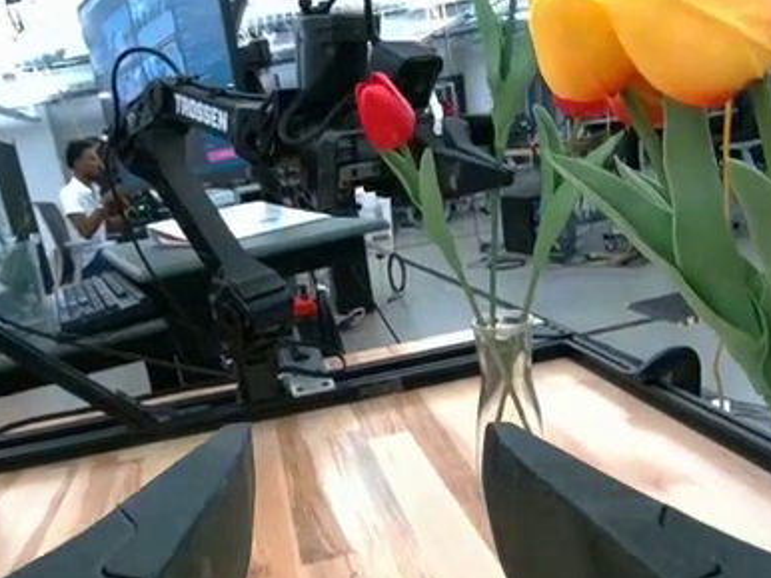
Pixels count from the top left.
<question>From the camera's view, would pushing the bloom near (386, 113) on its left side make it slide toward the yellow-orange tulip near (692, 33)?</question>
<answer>yes</answer>
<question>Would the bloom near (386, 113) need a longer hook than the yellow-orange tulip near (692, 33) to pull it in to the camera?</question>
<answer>yes</answer>
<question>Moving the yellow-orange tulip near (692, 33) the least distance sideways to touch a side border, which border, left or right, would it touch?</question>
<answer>right</answer>
